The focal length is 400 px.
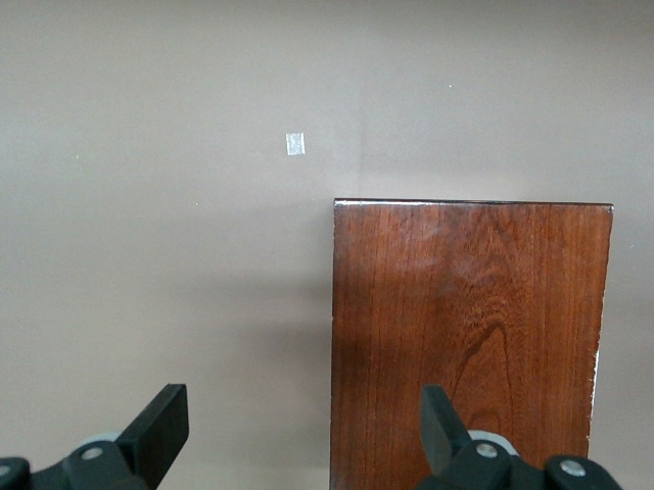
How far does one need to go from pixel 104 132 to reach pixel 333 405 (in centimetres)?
48.8

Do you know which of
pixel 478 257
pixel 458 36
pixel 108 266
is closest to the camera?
pixel 478 257

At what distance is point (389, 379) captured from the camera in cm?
38.1

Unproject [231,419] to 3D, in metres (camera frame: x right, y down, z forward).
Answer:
(-0.153, 0.263, 0.610)

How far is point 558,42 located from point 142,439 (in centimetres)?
66.0

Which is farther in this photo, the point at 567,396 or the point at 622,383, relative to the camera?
the point at 622,383

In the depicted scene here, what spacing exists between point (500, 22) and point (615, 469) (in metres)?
0.69

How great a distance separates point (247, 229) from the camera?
1.888 feet

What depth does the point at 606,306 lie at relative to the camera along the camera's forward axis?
1.922 feet

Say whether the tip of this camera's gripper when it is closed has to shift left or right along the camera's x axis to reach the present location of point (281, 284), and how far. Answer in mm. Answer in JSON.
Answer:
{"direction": "left", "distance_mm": 61}

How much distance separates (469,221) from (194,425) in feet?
1.69

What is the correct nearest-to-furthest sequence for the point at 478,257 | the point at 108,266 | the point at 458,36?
the point at 478,257 → the point at 458,36 → the point at 108,266

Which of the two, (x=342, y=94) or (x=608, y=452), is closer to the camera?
(x=342, y=94)

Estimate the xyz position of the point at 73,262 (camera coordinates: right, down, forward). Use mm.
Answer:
(-382, 20, 584)

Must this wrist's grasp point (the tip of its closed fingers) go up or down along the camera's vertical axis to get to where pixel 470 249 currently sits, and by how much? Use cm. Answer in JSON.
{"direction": "up", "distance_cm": 6.2}

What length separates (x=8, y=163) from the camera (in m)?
0.57

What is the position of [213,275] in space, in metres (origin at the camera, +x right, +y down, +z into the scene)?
(-0.173, 0.038, 0.584)

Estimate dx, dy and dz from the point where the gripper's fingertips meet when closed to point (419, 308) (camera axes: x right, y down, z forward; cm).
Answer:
(9.4, -0.6, 20.8)

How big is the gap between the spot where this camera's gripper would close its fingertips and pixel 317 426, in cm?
49.3

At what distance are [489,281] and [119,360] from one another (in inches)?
21.45

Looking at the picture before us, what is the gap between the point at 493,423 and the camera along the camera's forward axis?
0.39 metres

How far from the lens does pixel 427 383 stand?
0.38 metres

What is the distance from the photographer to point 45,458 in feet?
2.03

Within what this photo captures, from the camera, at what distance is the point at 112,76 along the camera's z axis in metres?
0.55

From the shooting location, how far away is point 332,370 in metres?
0.38

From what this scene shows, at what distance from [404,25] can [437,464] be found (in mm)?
564

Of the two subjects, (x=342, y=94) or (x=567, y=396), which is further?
(x=342, y=94)
